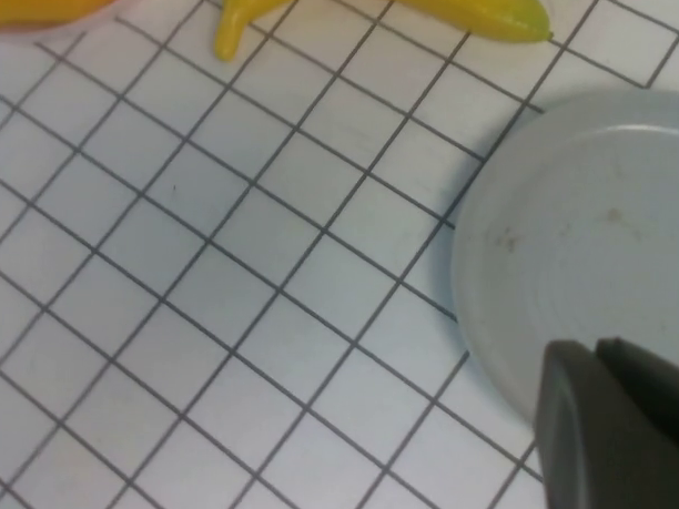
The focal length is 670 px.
Input: Tell me how far into the scene the point at (360, 347) sits, measured from the camera.
Output: 34.1 cm
Input: Under 100 cm from the camera, the point at (388, 16)? Write 1 for yes and 0 for no.
Output: 1
Input: Estimate, in the real 3D scene, the distance from the point at (362, 176) to the point at (388, 16).
Output: 10.2 cm
Input: What depth does the camera see the point at (12, 418) at?
Output: 35.1 cm
Input: Report the depth value at the point at (315, 26).
Output: 40.1 cm
Input: What distance separates the point at (362, 176) from the camera?
Output: 37.0 cm
